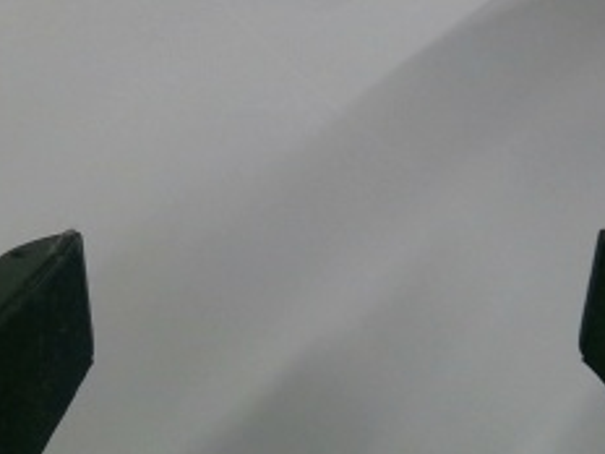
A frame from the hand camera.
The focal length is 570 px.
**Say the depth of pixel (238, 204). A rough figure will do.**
Approximately 0.18 m.

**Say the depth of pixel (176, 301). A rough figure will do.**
Approximately 0.16 m.

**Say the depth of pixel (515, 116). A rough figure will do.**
Approximately 0.19 m.

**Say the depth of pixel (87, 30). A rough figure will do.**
Approximately 0.24 m.

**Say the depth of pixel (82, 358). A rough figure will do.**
Approximately 0.09 m.

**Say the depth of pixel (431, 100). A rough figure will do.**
Approximately 0.20 m.

